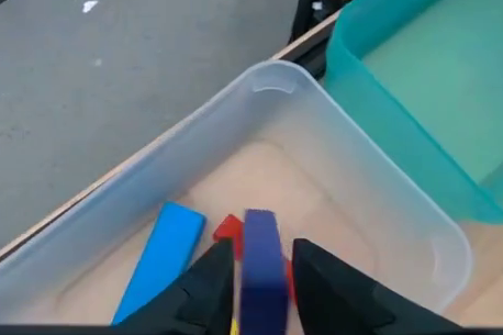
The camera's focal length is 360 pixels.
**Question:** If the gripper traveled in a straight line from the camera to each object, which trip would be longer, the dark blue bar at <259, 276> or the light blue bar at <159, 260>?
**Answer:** the light blue bar

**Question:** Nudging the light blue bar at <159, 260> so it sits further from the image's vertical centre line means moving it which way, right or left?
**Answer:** left

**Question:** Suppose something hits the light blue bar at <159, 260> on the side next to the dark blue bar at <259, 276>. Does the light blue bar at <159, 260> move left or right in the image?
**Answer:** left

